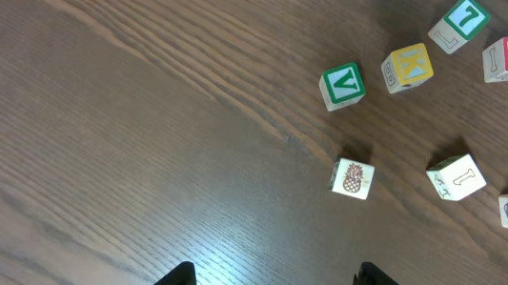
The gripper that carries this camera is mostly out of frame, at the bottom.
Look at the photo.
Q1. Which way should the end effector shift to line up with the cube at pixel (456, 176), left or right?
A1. right

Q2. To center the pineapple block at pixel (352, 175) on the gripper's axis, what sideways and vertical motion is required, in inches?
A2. right 2.7 inches / down 1.8 inches

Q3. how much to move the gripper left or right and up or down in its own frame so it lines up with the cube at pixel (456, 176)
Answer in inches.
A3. right 6.1 inches / down 1.8 inches

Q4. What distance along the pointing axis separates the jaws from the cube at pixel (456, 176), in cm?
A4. 16.2 centimetres

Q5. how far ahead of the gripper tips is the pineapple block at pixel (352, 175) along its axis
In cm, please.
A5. 16.6 centimetres

